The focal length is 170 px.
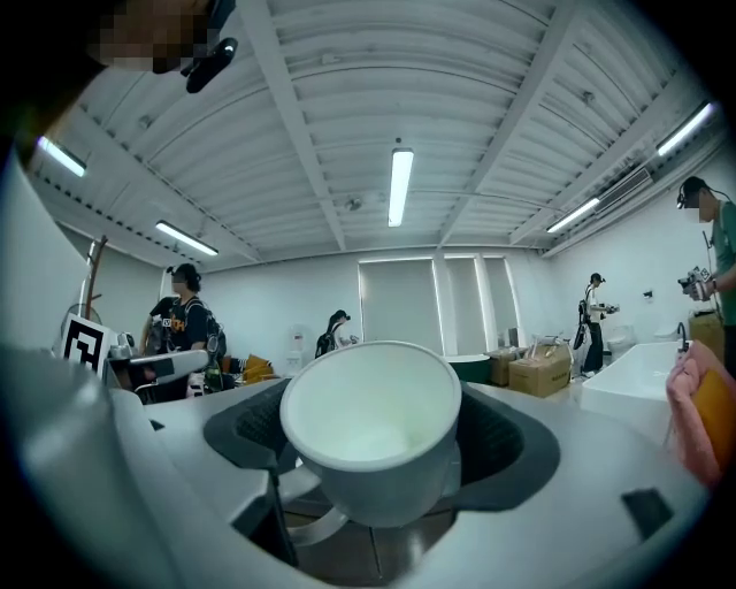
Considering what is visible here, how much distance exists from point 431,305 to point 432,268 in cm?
88.6

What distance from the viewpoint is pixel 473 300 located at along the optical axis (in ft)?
12.540

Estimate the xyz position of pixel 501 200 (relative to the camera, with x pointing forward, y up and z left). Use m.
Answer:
(2.486, 1.696, -2.381)

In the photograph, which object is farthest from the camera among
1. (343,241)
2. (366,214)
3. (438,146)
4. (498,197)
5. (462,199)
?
(343,241)

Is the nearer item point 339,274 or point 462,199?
point 462,199

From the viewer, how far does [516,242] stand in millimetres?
3593

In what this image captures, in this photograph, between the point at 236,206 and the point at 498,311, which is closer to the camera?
the point at 236,206

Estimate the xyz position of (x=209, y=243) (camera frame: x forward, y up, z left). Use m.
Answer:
(3.029, 1.155, 3.610)

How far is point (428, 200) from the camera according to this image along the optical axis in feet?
8.687

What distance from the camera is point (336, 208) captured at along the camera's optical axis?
2726 millimetres

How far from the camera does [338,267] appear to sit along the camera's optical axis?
3.936 m

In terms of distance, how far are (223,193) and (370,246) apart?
286.8 centimetres

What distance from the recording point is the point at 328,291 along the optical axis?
12.532 ft

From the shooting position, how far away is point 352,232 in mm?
3504

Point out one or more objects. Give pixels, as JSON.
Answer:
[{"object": "white cup", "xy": [370, 426]}]

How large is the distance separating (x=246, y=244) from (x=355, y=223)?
8.201ft

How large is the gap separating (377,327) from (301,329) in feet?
5.346

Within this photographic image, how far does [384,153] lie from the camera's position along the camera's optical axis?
1756 millimetres
